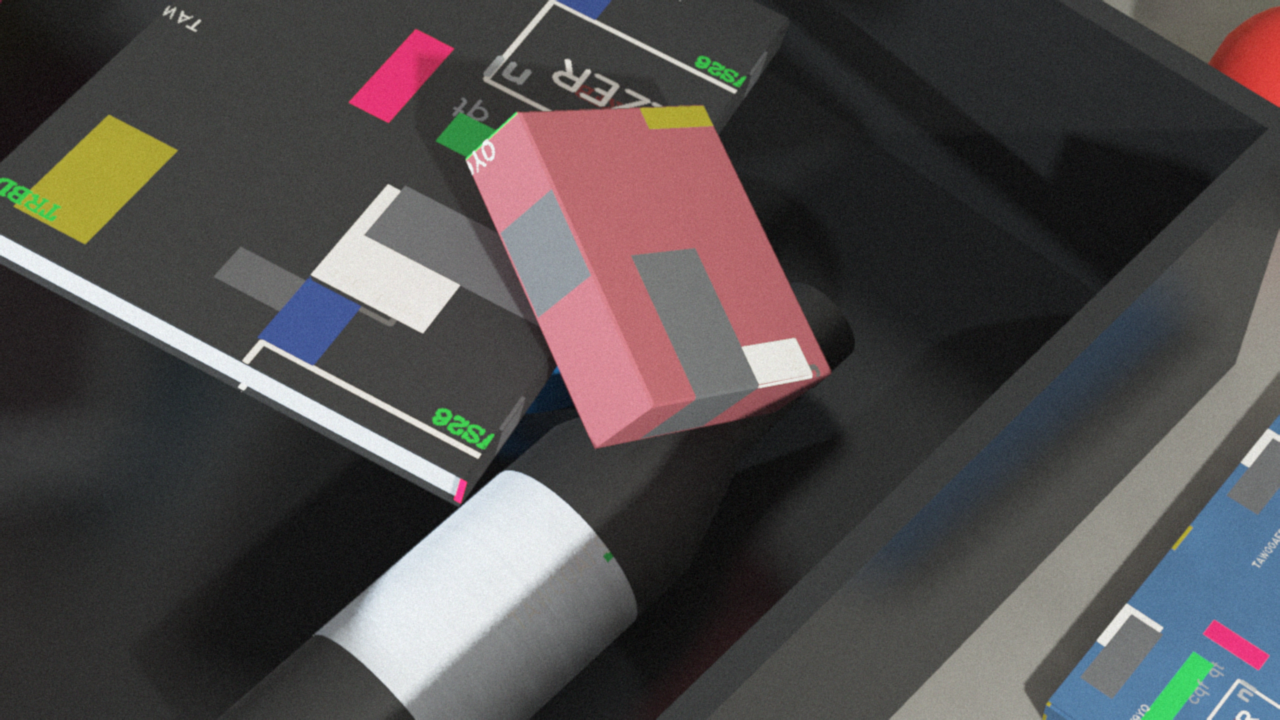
Q1. How far away does the bottle at x=527, y=574 sit from the point where this was shot? (Unit: mm)
A1. 626 mm.

Q2. Taking depth into account, what's the distance between the bottle at x=527, y=574 and the spot at x=46, y=56? (Unit: mm)
A2. 330 mm.

Q3. What's the camera depth reading for the spot at x=46, y=56? (Unit: mm)
A3. 828 mm.

Q4. Between the box at x=646, y=269 and the spot at x=361, y=515, what's the distance? (Unit: mm)
A4. 151 mm.

Q5. What depth does the camera see the spot at x=819, y=131 at? (Unit: mm)
A5. 793 mm.

